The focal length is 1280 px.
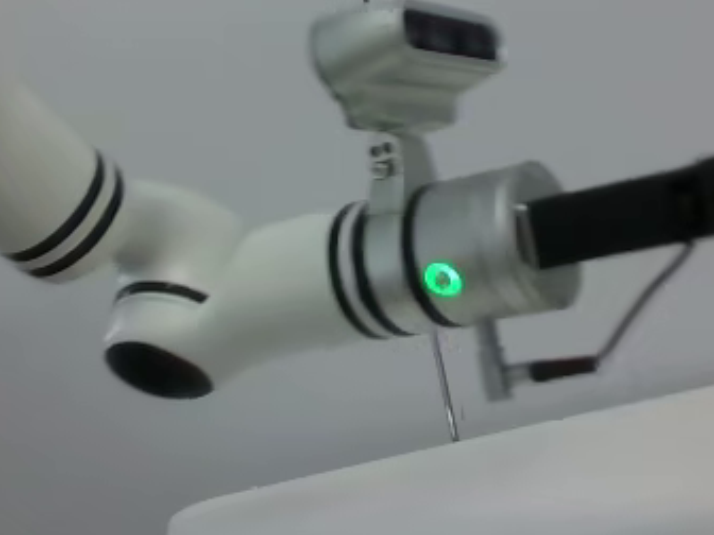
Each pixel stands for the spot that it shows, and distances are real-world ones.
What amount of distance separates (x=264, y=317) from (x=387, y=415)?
13.31 inches

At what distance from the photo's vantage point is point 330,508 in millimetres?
807

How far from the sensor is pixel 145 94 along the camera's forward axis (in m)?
0.833

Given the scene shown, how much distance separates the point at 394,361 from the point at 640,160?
21.6 centimetres

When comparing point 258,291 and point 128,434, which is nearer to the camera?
point 258,291

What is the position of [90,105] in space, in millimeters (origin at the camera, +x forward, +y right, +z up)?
(831, -174, 106)

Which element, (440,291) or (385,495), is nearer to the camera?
(440,291)

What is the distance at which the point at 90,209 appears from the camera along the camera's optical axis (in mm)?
546

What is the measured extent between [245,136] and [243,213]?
0.051 metres

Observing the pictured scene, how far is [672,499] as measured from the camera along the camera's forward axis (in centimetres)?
71.7

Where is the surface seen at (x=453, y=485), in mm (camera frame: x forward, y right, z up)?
(804, 59, -134)

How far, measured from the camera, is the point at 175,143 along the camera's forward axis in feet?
2.753

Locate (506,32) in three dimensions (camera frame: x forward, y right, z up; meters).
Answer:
(0.850, 0.100, 0.156)

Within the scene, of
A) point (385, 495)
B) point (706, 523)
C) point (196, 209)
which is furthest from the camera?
point (385, 495)

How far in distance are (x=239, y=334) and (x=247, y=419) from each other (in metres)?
0.313

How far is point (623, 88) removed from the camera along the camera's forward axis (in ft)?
2.831

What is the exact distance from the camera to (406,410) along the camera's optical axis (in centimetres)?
88.7

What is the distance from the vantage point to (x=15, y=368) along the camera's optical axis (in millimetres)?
855

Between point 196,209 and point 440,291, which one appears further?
point 196,209

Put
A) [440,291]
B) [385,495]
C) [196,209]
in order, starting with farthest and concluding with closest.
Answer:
1. [385,495]
2. [196,209]
3. [440,291]

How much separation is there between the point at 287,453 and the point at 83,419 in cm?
13.8

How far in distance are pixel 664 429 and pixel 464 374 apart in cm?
13.7

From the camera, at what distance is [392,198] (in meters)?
0.536
